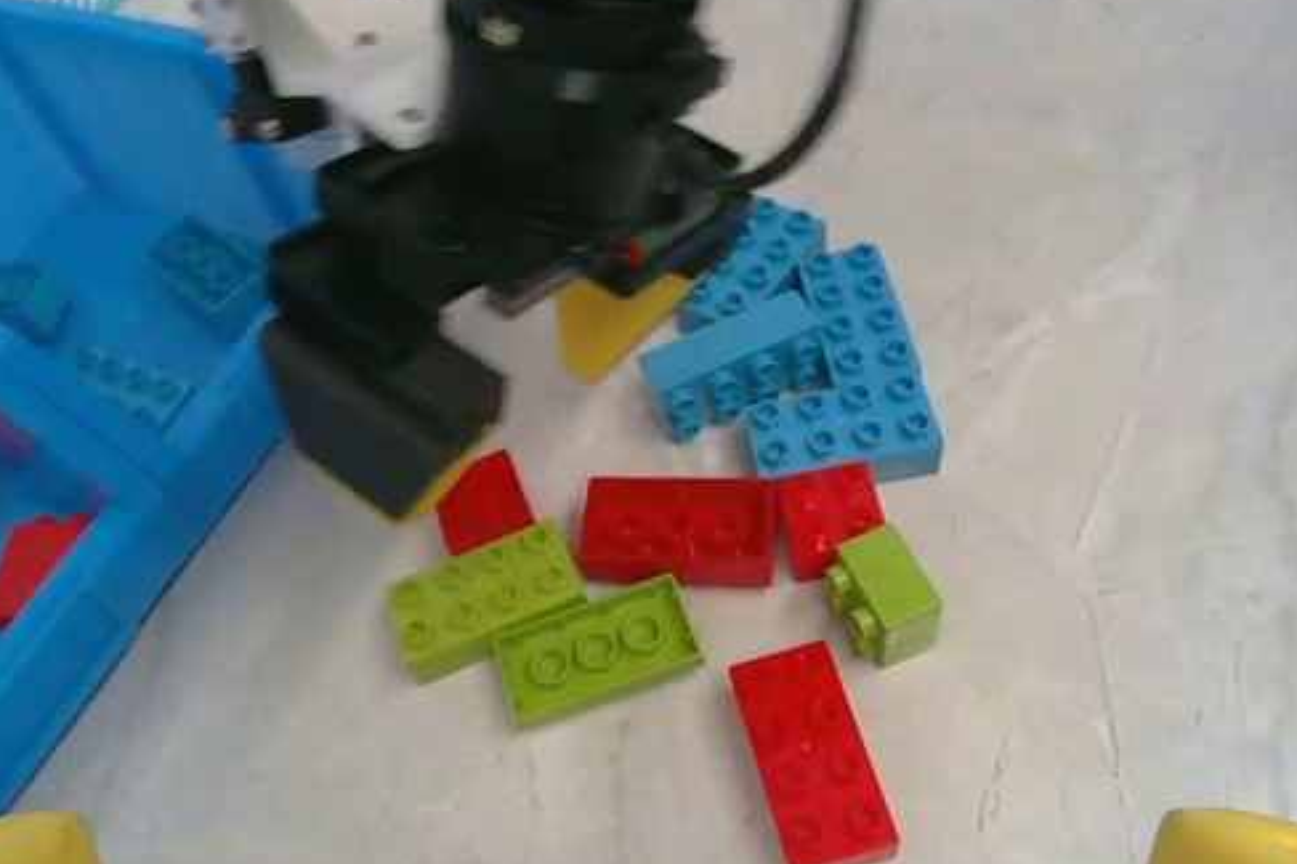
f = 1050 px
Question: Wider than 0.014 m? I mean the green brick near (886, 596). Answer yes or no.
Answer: Yes

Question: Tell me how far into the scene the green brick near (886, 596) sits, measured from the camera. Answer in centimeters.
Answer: 31.1 cm

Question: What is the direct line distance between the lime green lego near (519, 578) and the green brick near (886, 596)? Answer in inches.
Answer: 4.7 in

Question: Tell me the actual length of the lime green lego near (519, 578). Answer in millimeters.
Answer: 63 mm

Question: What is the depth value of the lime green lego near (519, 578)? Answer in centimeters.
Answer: 35.1 cm

